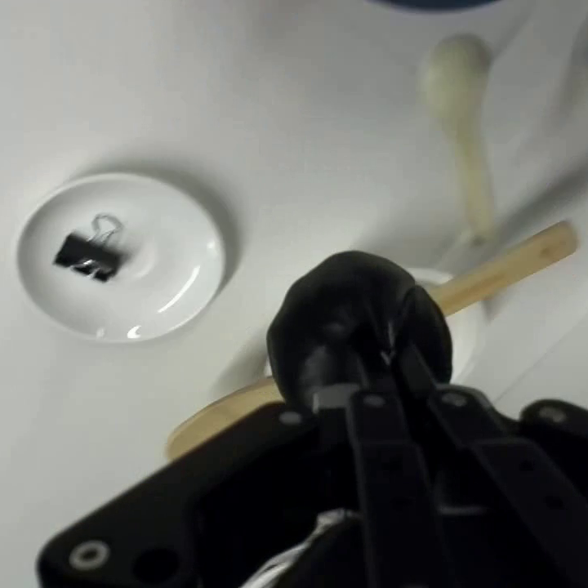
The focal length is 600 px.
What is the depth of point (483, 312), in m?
0.500
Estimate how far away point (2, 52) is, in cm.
28.8
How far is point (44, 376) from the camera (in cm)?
42.7
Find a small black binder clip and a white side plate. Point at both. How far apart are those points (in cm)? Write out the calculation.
Small black binder clip: pixel (87, 259), depth ≈ 36.4 cm
White side plate: pixel (171, 237), depth ≈ 37.5 cm
Difference in the image plane ≈ 5.1 cm
Depth difference = 37.5 − 36.4 = 1.1 cm
Distance = √(difference in the image plane² + depth difference²) = √(5.1² + 1.1²) = 5.2 cm
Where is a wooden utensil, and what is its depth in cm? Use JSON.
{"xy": [500, 269], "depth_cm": 39.5}
